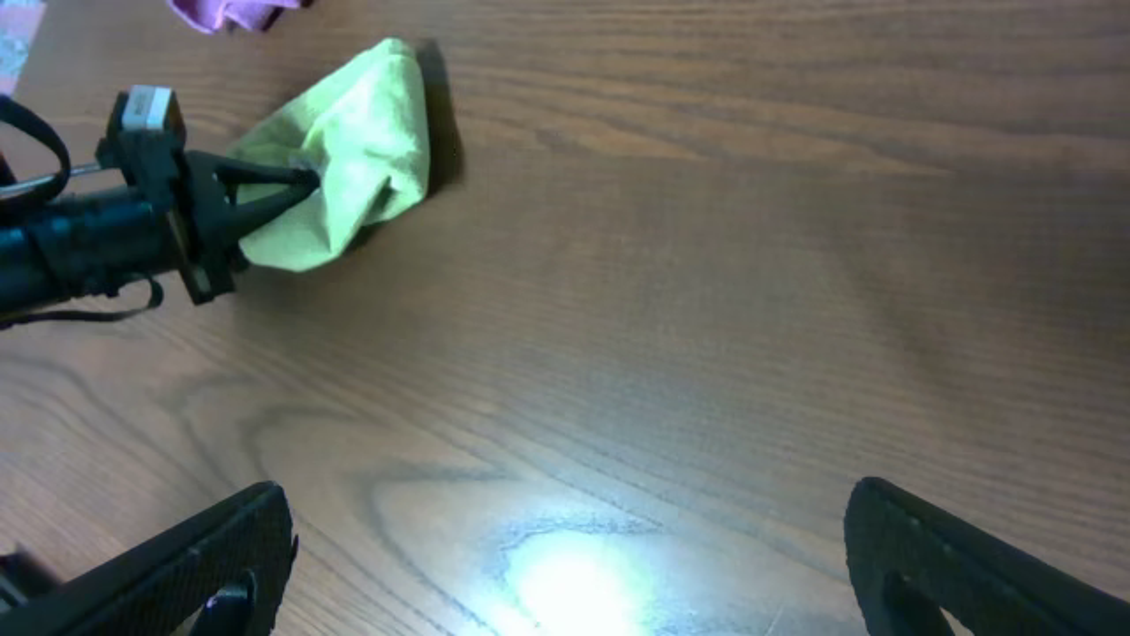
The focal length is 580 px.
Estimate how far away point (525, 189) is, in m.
0.33
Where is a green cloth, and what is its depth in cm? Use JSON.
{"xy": [346, 131], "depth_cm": 35.7}
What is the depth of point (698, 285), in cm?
27.7
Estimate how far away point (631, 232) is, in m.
0.30
